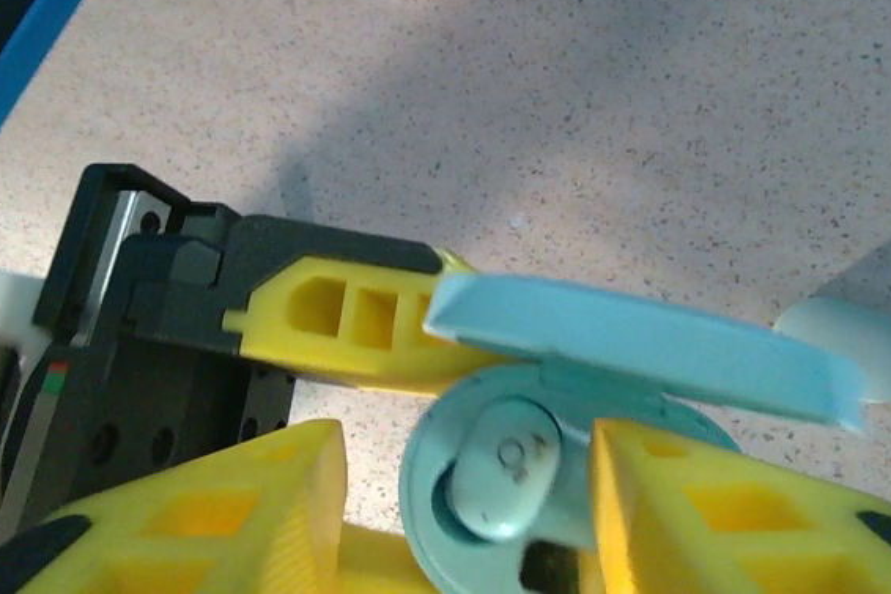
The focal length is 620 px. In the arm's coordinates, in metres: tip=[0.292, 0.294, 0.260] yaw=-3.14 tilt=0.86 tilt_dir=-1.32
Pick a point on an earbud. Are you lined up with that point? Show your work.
Earbud: pixel (506, 467)
Going straight down, the gripper lands at: (472, 451)
Offset right in the picture: about 0.005 m
Offset up in the picture: about -0.002 m
Picture right, in the arm's axes = (cos(yaw), sin(yaw)) = (cos(-3.14), sin(-3.14)) = (-1.000, -0.002)
Picture up, in the arm's axes = (-sin(yaw), cos(yaw)) = (0.002, -1.000)
Move = offset right * picture right + offset up * picture up = 0.005 * (-1.000, -0.002) + (-0.002) * (0.002, -1.000) = (-0.005, 0.002) m
Goal = tip + move = (0.292, 0.294) + (-0.005, 0.002) = (0.287, 0.296) m
Length of the move = sqrt((-0.005)^2 + 0.002^2) = 0.005 m
Lined up (within 0.02 m)? 0.005 < 0.02, so yes
